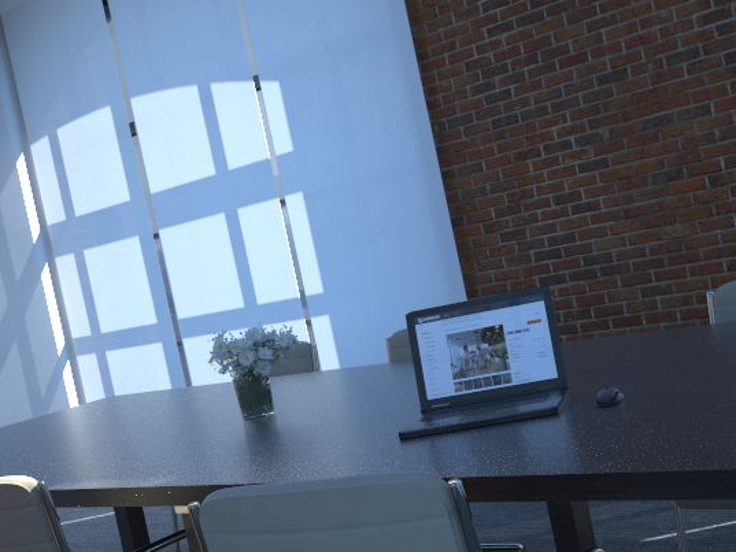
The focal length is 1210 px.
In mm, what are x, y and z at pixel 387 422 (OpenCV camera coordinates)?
(51, 394, 3263)

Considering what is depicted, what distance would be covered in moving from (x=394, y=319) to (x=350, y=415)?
3412 mm

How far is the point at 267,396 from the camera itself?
156 inches

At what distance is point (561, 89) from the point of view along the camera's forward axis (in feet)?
20.0

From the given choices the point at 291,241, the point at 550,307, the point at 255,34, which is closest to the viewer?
the point at 550,307

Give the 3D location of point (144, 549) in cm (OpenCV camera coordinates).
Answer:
(-58, 71, 312)

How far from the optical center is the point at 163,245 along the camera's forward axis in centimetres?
822

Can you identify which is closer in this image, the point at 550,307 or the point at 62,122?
the point at 550,307

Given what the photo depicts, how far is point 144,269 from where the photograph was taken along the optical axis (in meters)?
8.40

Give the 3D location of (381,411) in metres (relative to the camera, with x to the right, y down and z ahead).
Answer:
(0.04, 0.39, 3.50)

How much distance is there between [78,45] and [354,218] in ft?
9.00

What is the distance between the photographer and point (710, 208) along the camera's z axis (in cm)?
566

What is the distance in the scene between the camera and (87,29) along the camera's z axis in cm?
840

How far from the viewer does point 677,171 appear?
574 centimetres

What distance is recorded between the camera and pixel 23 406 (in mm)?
8849

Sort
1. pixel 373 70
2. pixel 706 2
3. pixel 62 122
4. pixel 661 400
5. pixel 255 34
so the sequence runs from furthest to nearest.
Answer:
pixel 62 122 > pixel 255 34 > pixel 373 70 > pixel 706 2 > pixel 661 400

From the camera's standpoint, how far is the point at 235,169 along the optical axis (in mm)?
7632

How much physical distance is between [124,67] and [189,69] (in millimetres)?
673

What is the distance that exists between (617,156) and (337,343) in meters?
2.17

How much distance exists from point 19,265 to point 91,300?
2.06 ft

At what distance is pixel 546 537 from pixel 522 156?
2207 mm

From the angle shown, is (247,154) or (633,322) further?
(247,154)

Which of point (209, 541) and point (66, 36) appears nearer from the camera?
point (209, 541)
